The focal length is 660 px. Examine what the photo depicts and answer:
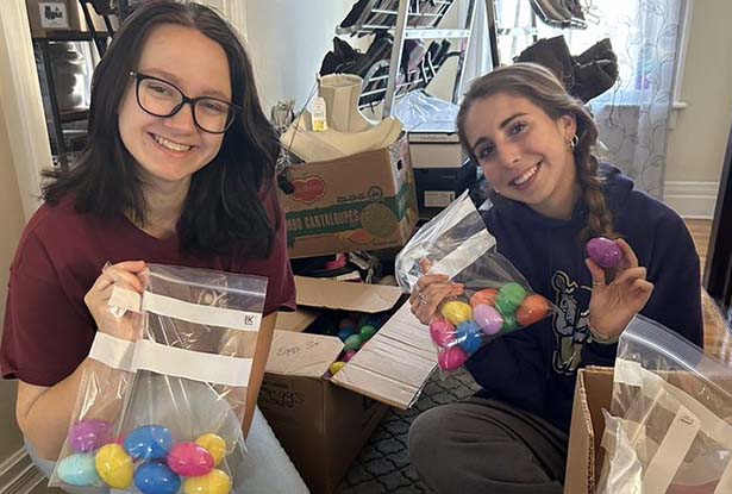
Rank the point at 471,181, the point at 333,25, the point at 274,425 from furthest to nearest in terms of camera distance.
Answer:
the point at 333,25, the point at 471,181, the point at 274,425

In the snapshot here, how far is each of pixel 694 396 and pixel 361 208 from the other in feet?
4.04

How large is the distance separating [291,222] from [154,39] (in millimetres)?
1005

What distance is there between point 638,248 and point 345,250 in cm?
95

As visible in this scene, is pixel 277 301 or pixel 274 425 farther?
pixel 274 425

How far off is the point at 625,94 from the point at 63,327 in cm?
286

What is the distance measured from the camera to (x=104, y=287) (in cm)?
85

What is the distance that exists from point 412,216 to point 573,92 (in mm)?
622

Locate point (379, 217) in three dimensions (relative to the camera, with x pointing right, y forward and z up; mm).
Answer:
(37, 1879, 85)

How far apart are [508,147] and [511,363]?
0.40 metres

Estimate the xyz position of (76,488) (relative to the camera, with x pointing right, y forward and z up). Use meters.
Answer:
(-0.39, 0.88, -0.32)

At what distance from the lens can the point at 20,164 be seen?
4.09 feet

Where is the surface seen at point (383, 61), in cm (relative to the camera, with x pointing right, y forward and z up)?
(7, 242, 69)

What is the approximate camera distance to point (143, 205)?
40.1 inches

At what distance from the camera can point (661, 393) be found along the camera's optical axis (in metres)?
0.73

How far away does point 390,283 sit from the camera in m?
1.97

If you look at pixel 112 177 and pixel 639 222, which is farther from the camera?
pixel 639 222

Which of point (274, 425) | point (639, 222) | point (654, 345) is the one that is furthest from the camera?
point (274, 425)

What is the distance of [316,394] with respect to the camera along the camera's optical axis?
1.32 metres

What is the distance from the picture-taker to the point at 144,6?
95 centimetres

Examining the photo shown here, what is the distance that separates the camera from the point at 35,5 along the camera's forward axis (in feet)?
7.34

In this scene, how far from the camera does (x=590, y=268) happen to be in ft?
3.48

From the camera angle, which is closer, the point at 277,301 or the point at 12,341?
the point at 12,341
